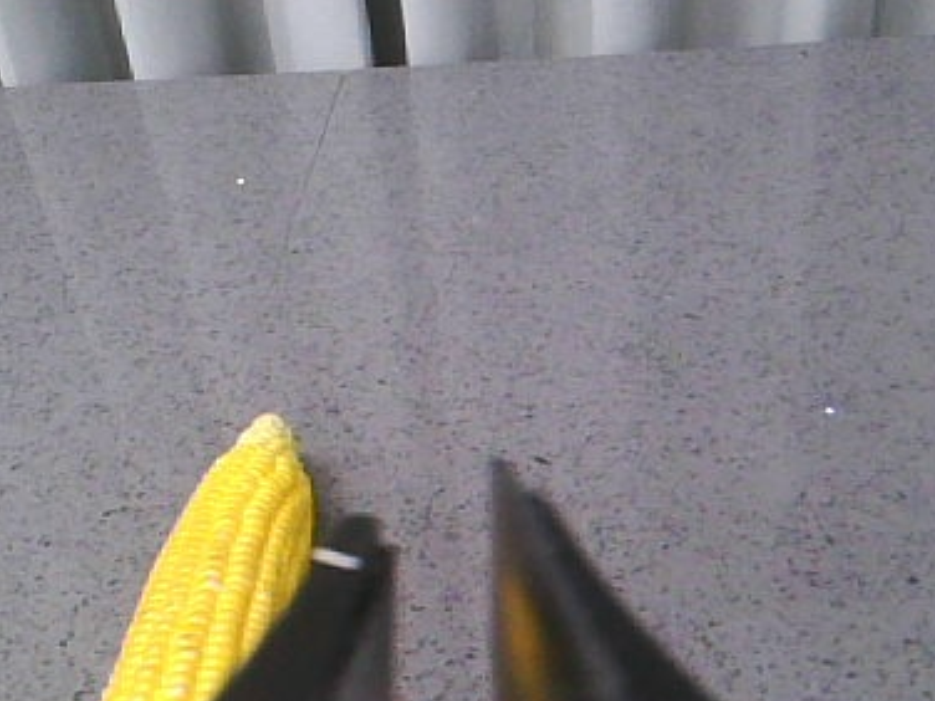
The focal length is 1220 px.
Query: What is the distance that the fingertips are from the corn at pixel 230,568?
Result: about 24.3 cm
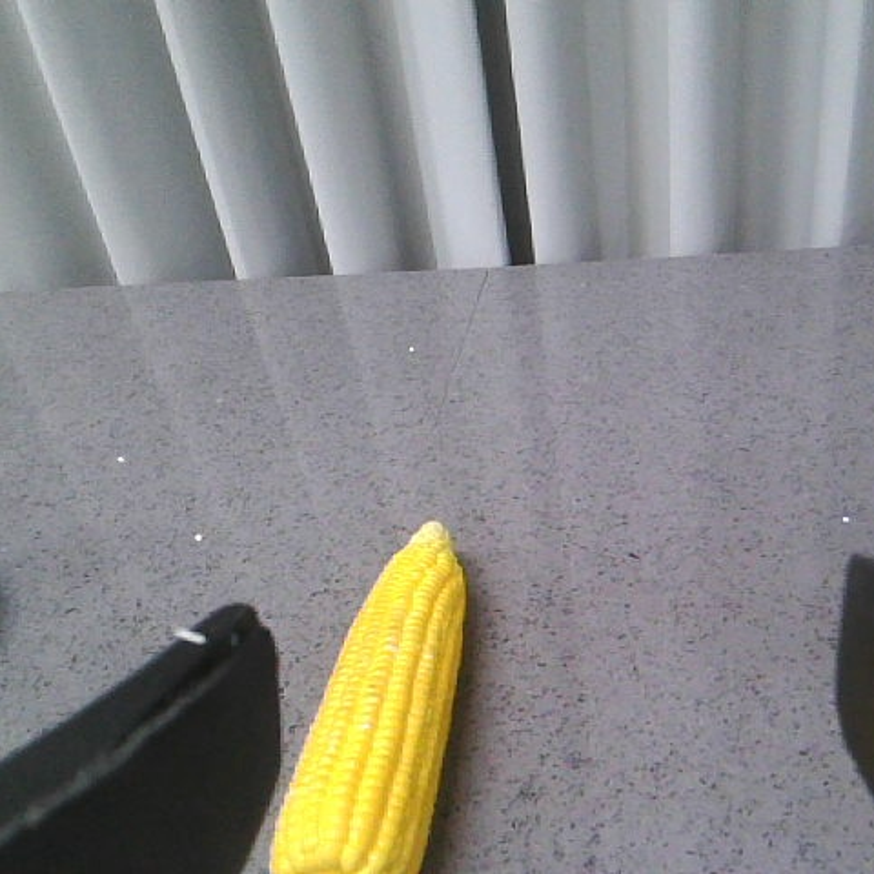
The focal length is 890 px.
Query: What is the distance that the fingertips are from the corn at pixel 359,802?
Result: about 20.0 cm
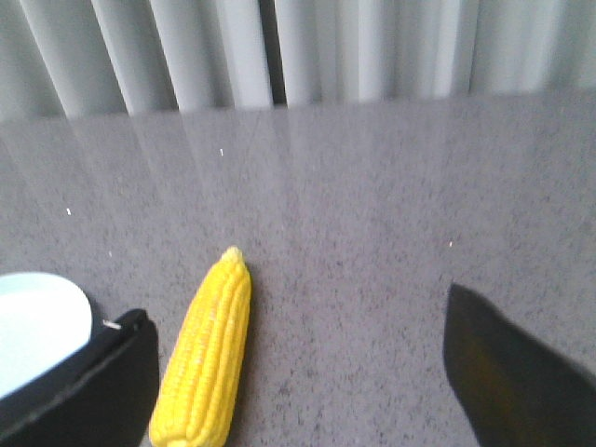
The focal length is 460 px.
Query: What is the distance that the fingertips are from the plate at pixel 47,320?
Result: about 36.2 cm
